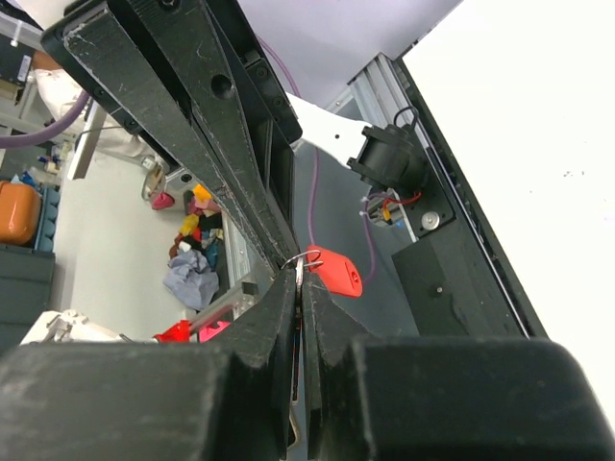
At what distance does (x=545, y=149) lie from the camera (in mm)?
490

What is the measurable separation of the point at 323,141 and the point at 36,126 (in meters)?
2.87

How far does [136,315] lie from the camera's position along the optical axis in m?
2.28

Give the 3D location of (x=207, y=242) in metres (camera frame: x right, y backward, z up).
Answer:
(-0.681, -2.621, -0.092)

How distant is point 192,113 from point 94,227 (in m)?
2.60

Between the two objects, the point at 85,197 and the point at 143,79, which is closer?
the point at 143,79

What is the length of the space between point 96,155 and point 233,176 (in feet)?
9.82

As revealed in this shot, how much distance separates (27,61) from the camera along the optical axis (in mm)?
715

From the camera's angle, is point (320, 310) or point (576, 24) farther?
point (576, 24)

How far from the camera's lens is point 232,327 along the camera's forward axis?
88 millimetres

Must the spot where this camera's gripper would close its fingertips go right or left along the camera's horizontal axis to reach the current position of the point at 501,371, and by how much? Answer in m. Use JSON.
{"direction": "right", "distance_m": 0.020}

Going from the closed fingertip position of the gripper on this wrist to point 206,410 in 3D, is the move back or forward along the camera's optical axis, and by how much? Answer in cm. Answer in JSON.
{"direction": "back", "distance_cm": 11.7}

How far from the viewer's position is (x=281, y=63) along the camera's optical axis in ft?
2.36

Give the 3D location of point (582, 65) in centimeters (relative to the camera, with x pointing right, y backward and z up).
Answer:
(35.5, -47.8, 20.9)

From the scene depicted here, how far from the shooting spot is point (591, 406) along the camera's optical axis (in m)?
0.03

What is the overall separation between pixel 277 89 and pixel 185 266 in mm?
2440

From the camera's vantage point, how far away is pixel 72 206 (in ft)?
7.83

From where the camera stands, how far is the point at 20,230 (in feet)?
6.71

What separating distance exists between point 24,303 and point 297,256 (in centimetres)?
221.9

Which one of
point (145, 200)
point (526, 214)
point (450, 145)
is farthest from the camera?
point (145, 200)

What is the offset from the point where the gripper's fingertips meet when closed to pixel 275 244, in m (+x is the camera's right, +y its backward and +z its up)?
(-0.009, -0.003, 0.013)

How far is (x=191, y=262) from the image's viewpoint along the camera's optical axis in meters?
2.47

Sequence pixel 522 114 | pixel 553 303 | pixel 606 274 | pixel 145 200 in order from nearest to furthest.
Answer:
pixel 606 274 < pixel 553 303 < pixel 522 114 < pixel 145 200

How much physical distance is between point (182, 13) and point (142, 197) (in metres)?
2.87

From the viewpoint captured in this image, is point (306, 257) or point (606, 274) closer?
point (306, 257)

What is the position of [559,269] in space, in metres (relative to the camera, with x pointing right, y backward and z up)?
(0.303, -0.447, -0.048)

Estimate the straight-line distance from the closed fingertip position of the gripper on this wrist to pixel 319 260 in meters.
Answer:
0.01
